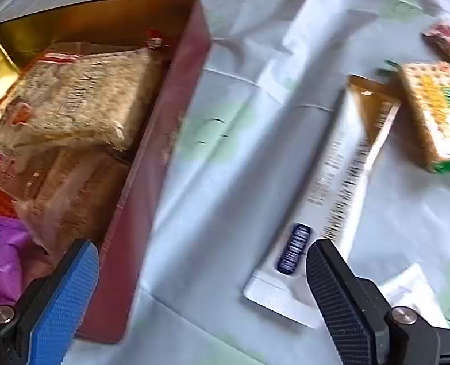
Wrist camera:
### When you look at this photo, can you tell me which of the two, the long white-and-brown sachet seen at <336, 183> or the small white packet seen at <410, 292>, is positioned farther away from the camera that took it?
The long white-and-brown sachet.

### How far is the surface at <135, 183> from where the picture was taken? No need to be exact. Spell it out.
Seven inches.

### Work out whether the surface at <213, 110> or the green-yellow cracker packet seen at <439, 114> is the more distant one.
The surface at <213, 110>.

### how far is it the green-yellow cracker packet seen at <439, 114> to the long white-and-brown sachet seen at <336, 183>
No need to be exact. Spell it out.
Four inches.

